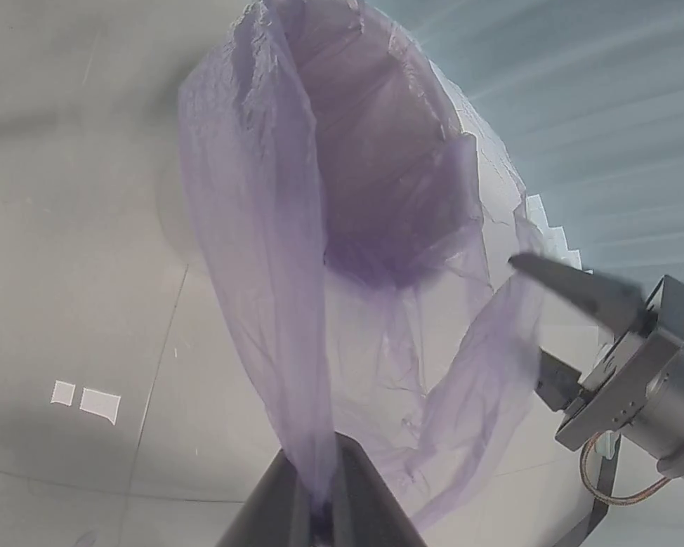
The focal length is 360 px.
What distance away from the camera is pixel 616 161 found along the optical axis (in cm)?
71.4

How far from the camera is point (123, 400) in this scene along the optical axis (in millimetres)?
317

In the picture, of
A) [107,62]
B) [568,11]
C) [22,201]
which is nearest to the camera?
[22,201]

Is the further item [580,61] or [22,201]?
[580,61]

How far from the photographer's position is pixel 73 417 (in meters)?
0.281

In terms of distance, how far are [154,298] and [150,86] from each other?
245 mm

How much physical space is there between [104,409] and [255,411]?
0.562 ft

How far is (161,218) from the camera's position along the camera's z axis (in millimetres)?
359

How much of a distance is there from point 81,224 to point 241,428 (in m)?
0.285

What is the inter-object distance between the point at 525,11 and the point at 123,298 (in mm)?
733

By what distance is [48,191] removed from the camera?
0.284 m

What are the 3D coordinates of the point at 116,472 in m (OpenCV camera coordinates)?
(-0.222, 0.204, 0.301)

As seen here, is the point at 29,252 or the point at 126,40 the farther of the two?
the point at 126,40

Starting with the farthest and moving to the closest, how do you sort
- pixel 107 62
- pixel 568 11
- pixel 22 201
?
pixel 568 11, pixel 107 62, pixel 22 201

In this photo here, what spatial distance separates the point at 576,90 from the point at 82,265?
0.843m

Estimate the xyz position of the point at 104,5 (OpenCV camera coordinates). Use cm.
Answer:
(-28.0, -32.1, 31.6)

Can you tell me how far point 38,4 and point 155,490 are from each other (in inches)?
21.96

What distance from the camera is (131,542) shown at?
29.6 centimetres

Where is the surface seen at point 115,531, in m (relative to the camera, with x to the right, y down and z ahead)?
(-0.226, 0.270, 0.288)

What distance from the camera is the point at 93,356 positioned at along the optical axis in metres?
0.302

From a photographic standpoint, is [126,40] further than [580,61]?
No

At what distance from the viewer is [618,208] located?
86.0 centimetres

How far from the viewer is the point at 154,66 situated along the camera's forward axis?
0.359 metres
